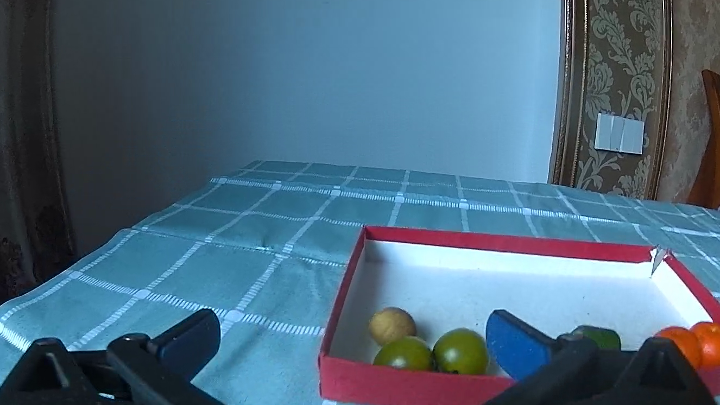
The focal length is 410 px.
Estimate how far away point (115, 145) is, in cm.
85.4
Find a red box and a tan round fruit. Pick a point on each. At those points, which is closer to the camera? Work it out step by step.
Red box: at (506, 242), depth ≈ 36.2 cm
Tan round fruit: at (391, 325), depth ≈ 24.8 cm
Compare the depths: 24.8 < 36.2
Closer to the camera: tan round fruit
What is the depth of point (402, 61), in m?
0.849
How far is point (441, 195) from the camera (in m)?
0.594
